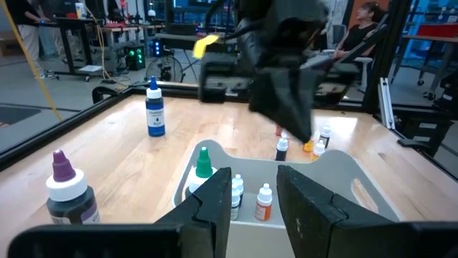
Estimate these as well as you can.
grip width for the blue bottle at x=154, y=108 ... 3.3 centimetres.
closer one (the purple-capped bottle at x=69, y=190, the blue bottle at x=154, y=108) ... The purple-capped bottle.
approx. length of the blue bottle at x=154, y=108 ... 11.6 centimetres.
